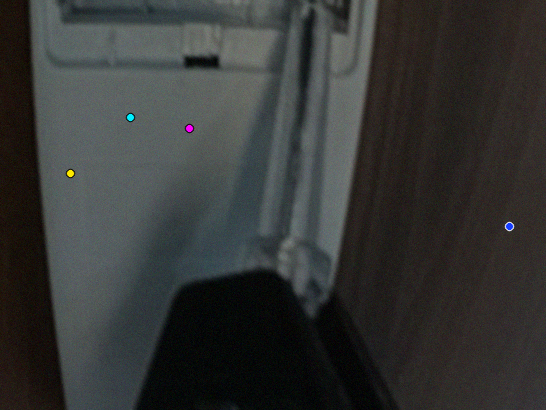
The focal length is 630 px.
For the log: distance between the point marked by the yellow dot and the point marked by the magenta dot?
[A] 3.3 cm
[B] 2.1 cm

B

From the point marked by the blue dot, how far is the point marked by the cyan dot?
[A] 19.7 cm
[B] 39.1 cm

A

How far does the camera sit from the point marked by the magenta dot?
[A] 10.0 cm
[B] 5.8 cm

A

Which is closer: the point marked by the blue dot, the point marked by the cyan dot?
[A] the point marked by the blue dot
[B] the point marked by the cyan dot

B

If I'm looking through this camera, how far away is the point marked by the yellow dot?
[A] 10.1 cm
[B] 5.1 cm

A

